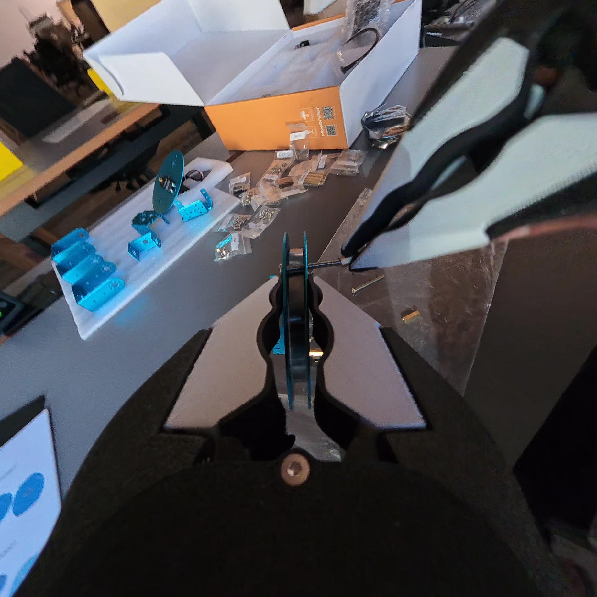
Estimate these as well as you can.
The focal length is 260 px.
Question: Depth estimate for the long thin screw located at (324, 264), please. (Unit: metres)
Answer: 0.15 metres from the camera.

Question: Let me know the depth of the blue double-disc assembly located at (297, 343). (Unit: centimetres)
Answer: The blue double-disc assembly located at (297, 343) sits about 14 centimetres away.

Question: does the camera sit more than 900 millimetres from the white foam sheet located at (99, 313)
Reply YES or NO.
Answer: NO

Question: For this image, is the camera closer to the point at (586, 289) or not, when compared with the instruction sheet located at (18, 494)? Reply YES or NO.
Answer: YES

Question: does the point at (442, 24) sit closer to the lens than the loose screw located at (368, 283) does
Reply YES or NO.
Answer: NO

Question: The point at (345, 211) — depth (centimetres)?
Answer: Depth: 35 centimetres.

